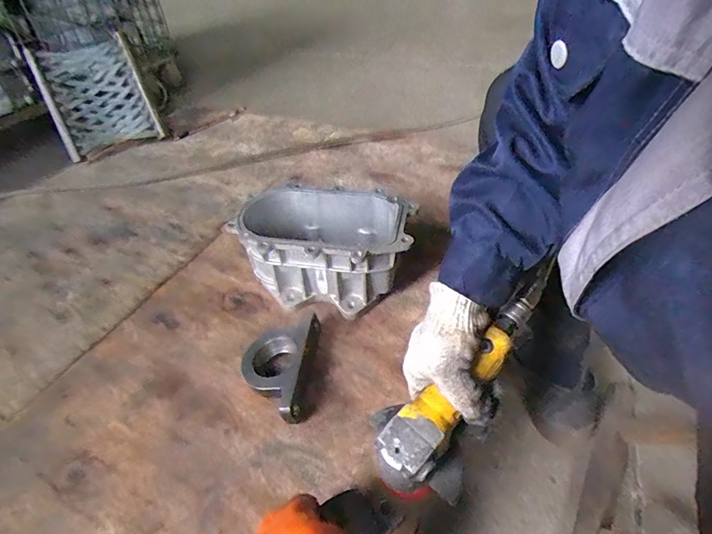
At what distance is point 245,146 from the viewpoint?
1058mm

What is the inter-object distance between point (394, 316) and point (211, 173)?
617 millimetres

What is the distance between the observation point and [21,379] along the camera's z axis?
578mm

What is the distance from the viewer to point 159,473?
46.4 cm

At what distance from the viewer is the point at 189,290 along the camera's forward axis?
26.76 inches

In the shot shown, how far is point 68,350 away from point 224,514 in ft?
1.21

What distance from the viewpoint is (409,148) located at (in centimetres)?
98.0

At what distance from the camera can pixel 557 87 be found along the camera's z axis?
1.032 ft

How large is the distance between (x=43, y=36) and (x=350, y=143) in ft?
3.42

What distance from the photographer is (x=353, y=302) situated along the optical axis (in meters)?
0.62

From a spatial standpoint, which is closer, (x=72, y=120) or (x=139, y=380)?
(x=139, y=380)

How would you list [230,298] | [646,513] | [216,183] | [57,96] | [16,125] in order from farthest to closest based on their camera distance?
[16,125] → [57,96] → [216,183] → [230,298] → [646,513]

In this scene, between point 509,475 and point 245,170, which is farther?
point 245,170

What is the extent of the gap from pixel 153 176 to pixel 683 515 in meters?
1.16

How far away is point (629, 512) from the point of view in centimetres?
50.9

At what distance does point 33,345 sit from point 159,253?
24.1 cm

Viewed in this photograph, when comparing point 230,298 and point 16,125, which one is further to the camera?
point 16,125

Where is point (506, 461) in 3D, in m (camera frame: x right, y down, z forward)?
(0.208, 0.269, 0.560)

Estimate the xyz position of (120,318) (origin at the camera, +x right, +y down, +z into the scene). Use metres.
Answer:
(-0.384, 0.083, 0.658)

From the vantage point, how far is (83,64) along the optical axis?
1083mm

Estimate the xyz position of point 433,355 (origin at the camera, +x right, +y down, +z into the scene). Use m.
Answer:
(0.070, 0.080, 0.363)

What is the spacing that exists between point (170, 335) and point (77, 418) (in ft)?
0.50

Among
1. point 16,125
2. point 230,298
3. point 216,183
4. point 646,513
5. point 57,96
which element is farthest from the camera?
point 16,125
